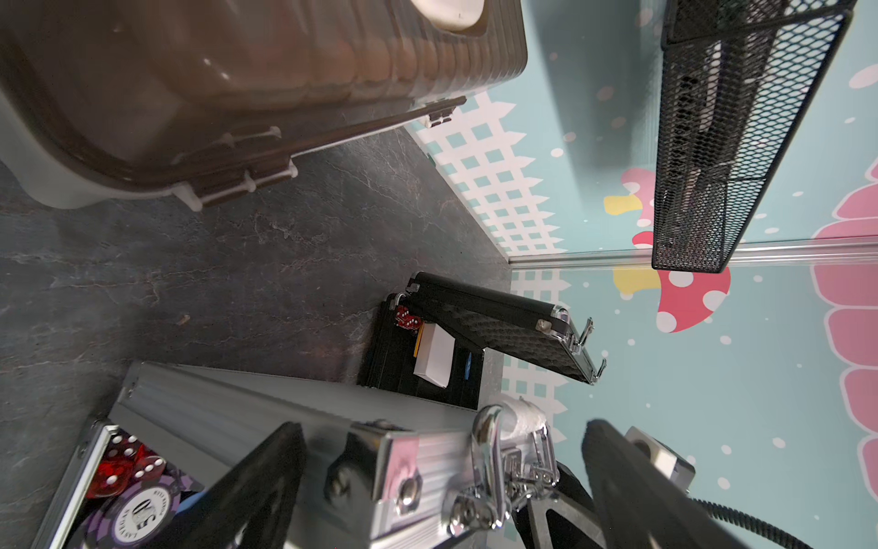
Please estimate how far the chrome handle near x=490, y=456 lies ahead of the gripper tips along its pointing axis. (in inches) around 0.5 in
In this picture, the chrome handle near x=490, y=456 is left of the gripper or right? right
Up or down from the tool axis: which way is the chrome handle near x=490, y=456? down
